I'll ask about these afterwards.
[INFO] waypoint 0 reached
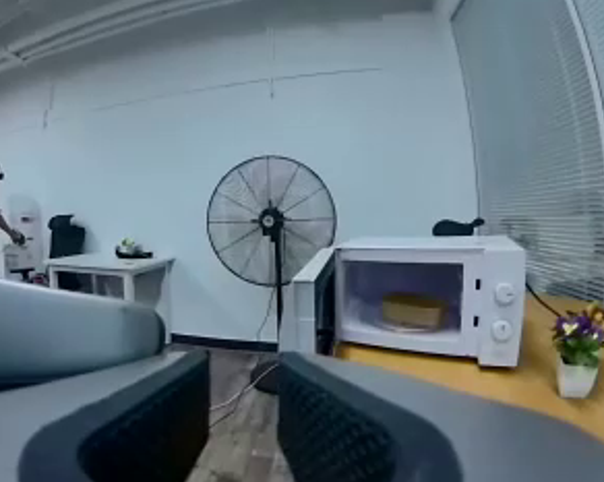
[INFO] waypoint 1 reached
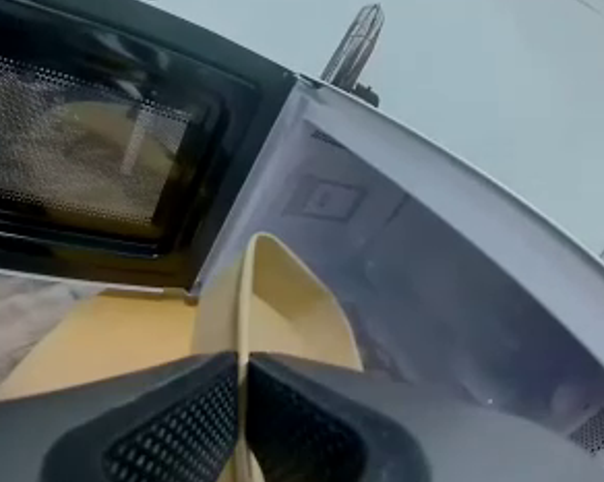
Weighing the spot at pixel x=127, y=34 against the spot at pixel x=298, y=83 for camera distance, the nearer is the spot at pixel x=127, y=34.
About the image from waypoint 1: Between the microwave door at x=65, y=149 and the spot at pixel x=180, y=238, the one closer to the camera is the microwave door at x=65, y=149.
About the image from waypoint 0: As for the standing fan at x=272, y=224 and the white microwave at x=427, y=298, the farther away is the standing fan.
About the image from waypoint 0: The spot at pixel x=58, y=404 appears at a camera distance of 0.2 ft.
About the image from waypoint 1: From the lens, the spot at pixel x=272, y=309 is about 0.6 ft away.
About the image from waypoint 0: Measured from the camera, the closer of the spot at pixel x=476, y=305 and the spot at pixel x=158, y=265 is the spot at pixel x=476, y=305.
